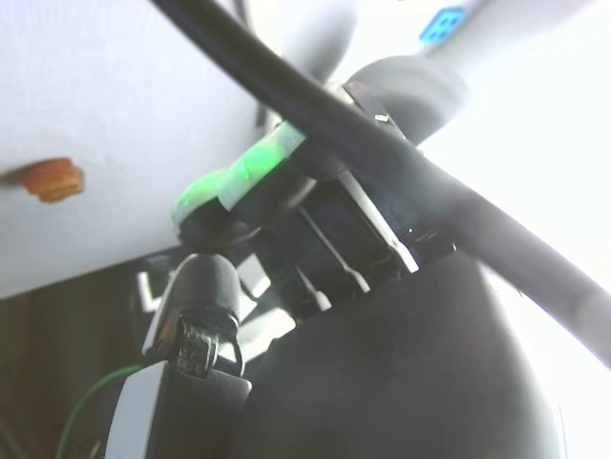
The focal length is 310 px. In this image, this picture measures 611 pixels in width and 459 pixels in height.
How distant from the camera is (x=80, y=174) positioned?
297 mm

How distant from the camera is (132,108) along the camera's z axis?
26.9 cm

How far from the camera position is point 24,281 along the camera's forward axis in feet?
1.679

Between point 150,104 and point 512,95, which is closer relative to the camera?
point 150,104

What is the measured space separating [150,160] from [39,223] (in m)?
0.161

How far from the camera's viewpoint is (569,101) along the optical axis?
14.66 inches

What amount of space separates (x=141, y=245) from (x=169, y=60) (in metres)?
0.478

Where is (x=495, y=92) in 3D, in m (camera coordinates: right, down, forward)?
(0.232, -0.197, 0.416)

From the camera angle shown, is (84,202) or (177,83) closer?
(177,83)

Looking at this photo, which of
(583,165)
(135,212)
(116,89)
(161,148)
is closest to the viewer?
(116,89)

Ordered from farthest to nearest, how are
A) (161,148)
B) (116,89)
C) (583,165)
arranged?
(583,165), (161,148), (116,89)

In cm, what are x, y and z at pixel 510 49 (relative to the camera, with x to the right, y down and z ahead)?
(22.8, -23.1, 37.4)

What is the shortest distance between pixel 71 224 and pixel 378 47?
45.1 centimetres

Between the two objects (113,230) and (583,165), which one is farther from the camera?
(113,230)

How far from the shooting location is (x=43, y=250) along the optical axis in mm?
439

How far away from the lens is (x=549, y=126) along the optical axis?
0.403 m

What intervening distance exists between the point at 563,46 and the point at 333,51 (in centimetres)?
26.2

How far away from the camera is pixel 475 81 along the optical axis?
42.0 centimetres

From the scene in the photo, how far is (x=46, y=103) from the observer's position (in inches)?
8.75

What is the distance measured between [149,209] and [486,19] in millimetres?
535

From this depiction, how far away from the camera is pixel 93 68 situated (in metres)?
0.215

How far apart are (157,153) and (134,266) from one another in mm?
470

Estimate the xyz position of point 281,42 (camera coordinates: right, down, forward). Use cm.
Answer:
(-3.8, -17.6, 27.8)
